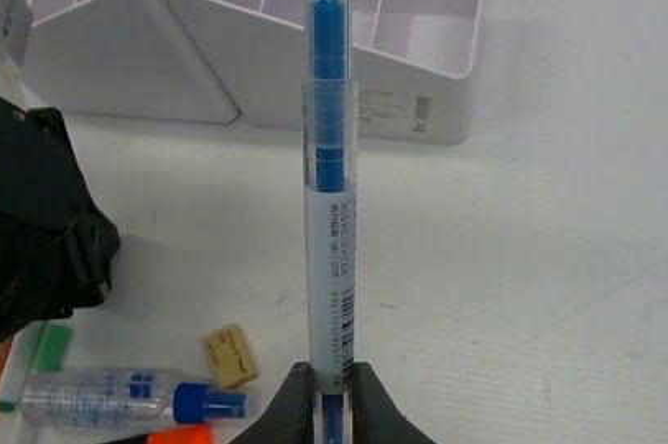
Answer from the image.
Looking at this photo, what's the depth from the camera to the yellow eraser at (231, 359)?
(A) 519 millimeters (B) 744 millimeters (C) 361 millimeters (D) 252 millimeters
C
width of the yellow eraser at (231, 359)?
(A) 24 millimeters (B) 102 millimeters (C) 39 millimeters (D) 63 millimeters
A
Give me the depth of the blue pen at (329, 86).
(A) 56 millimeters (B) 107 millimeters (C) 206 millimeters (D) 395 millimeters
B
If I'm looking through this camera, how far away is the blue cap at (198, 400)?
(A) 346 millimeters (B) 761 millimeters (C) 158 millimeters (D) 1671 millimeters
A
